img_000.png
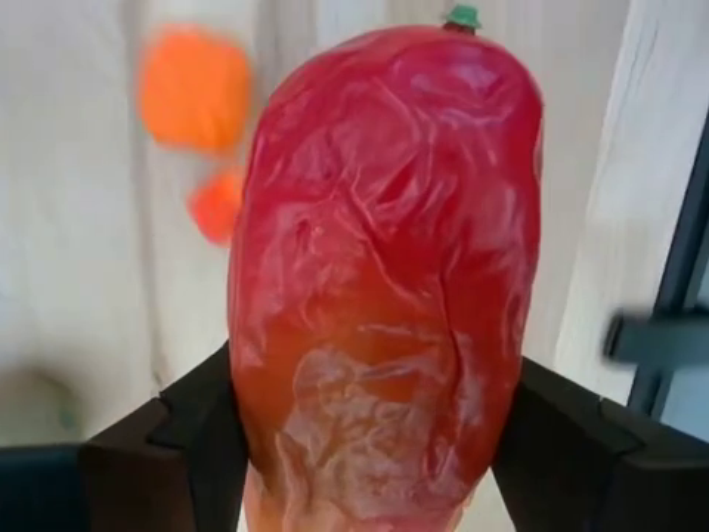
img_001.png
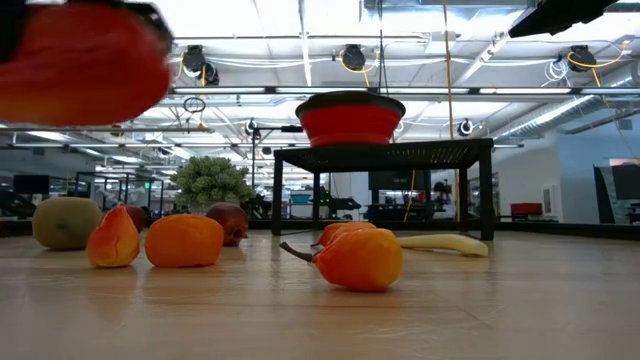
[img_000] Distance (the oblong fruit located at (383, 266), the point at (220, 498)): 0.04 metres
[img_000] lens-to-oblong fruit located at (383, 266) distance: 0.07 metres
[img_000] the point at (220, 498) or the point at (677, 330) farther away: the point at (677, 330)
